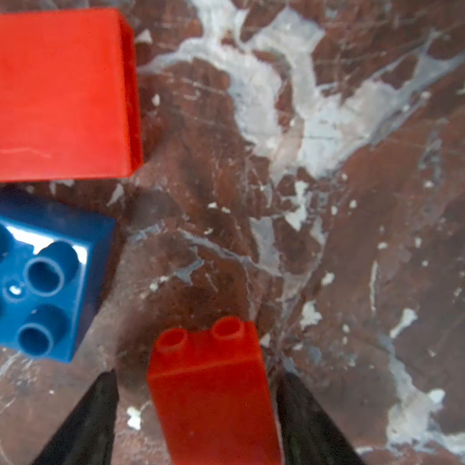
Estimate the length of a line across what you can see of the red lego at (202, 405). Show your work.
True size ~ 3.1 cm
Opposite edges: (158, 415), (269, 391)
Apparent size = sqrt((269 - 158)**2 + (415 - 391)**2) = 114 px
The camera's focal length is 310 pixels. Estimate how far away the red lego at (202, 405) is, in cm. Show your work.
Distance = focal length * true size / apparent size = 310 * 3.1 / 114 = 8.4 cm
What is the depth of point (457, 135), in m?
0.079
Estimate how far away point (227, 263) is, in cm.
9.0
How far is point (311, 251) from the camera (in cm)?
8.9
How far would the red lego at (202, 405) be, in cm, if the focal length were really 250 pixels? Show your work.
Distance = focal length * true size / apparent size = 250 * 3.1 / 114 = 6.8 cm
